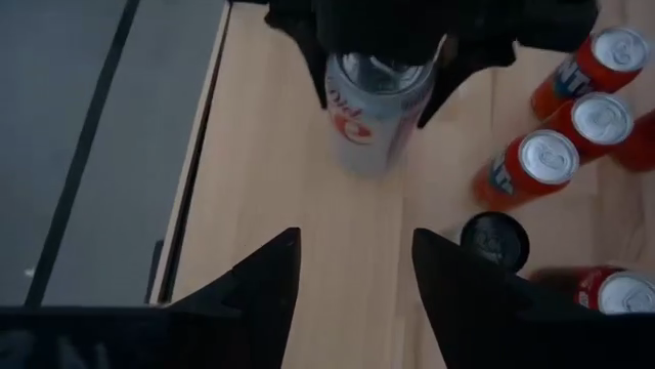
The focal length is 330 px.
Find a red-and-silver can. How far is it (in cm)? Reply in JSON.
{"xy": [379, 88], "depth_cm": 18.1}
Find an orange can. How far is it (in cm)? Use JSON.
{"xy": [533, 168], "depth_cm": 31.4}
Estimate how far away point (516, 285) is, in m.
0.068
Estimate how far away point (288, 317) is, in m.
0.087
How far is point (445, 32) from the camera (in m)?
0.118
